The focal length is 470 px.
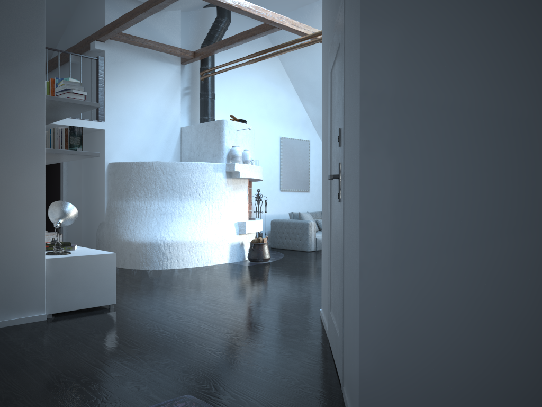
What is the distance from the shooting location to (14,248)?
3729mm

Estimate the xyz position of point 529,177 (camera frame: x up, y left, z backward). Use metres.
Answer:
(0.08, -0.78, -1.42)

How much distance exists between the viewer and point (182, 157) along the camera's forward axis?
837cm

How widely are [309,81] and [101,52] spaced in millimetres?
4539

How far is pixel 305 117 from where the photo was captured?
36.0ft

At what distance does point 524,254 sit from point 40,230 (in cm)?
361

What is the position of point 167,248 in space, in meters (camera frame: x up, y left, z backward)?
(-0.65, 1.50, -6.79)

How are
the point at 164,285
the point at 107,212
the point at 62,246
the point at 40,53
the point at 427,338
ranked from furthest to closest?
the point at 107,212 → the point at 164,285 → the point at 62,246 → the point at 40,53 → the point at 427,338

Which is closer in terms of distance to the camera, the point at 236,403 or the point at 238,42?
the point at 236,403

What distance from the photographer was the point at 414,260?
1.70 m

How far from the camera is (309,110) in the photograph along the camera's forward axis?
35.8 feet

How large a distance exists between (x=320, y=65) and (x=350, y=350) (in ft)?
27.9

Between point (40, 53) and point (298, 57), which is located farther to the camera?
point (298, 57)

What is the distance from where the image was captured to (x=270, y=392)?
2.43 m

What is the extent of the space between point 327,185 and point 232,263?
4182mm

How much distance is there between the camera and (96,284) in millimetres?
4210

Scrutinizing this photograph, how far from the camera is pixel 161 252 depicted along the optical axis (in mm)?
6759

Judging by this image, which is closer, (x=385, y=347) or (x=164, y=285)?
(x=385, y=347)

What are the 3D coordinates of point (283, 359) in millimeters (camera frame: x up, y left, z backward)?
(-974, -78, -2944)

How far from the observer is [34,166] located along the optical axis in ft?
12.6

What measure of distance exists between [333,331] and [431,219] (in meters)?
1.52

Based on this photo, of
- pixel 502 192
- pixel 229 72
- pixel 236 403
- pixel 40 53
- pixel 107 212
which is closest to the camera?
pixel 502 192

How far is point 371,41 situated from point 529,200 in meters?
0.84
